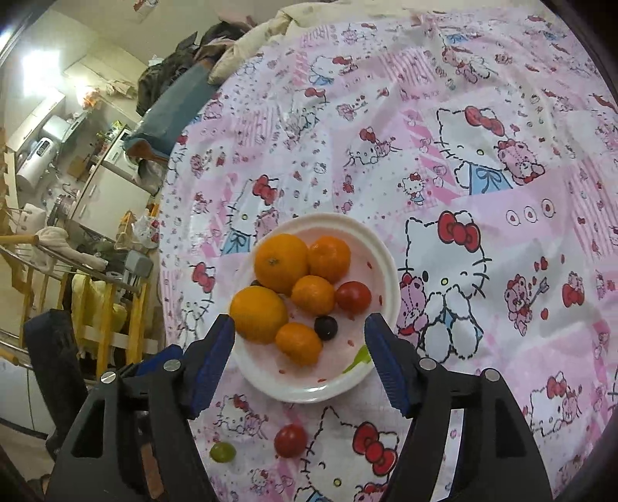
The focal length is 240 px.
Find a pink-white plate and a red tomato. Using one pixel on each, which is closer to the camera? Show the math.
Pink-white plate: at (262, 365), depth ≈ 23.5 cm
Red tomato: at (352, 295), depth ≈ 20.5 cm
Comparison: 20.5 < 23.5
Closer: red tomato
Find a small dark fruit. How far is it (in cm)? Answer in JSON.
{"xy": [325, 324], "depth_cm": 21.6}
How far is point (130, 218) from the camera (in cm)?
170.2
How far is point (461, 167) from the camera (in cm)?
19.1
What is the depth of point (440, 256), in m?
0.18
